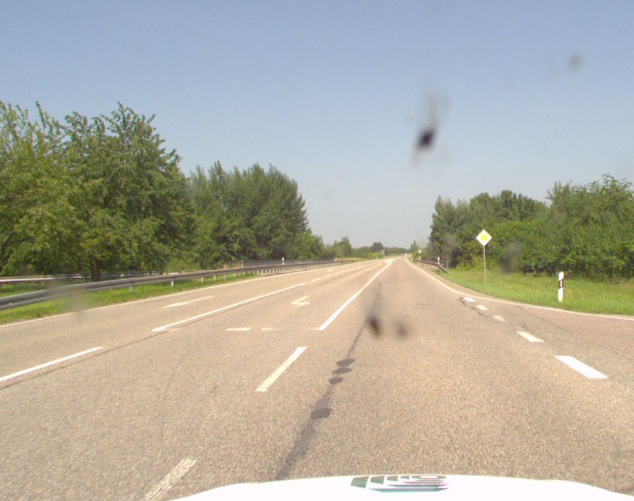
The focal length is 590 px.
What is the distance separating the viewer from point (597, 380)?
655 centimetres

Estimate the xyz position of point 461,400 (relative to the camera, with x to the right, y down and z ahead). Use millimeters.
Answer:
(1517, 1533, 5906)

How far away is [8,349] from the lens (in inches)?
414

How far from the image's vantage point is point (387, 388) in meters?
6.65

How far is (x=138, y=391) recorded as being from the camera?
6.95m

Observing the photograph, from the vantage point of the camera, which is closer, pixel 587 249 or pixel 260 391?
pixel 260 391

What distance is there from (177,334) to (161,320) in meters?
2.75

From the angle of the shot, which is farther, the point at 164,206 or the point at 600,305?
the point at 164,206

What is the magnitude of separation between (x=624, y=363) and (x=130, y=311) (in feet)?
43.2

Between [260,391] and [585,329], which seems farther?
[585,329]

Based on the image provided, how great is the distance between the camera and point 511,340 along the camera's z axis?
9.89m

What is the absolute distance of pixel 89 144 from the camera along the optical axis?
32.2 meters

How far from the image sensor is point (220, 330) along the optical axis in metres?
12.2

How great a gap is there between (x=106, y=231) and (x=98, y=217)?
9.59 ft

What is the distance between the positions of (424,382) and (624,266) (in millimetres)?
27621

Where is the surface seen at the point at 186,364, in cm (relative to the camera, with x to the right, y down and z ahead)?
(-176, 158, 854)

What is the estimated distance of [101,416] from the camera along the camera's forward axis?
19.5 feet

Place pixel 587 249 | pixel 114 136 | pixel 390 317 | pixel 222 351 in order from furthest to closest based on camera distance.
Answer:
pixel 114 136
pixel 587 249
pixel 390 317
pixel 222 351

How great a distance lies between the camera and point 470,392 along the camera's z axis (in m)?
6.27

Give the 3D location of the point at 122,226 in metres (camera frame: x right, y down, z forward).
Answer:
(-10.04, -1.26, 32.75)

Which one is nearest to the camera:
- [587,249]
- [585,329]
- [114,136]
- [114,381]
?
[114,381]

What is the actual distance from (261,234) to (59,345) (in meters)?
63.4

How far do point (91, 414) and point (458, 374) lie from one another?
4155 mm
